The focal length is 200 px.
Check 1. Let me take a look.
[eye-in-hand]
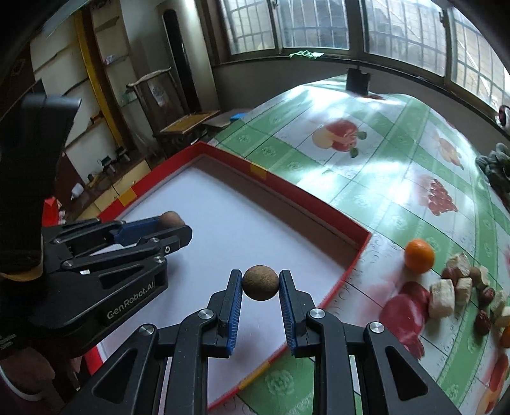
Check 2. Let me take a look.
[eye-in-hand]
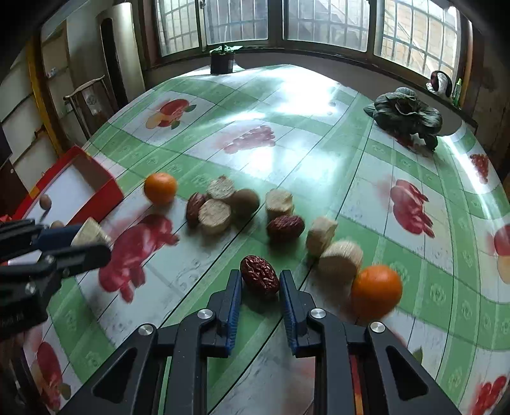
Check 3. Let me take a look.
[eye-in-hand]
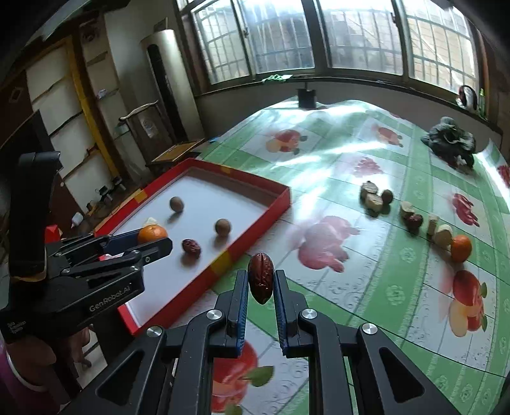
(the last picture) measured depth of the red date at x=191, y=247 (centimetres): 23.0
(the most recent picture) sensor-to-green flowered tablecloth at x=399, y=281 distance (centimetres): 16.2
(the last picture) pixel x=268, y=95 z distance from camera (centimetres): 134.4
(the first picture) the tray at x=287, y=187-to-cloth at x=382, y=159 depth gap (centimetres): 5.2
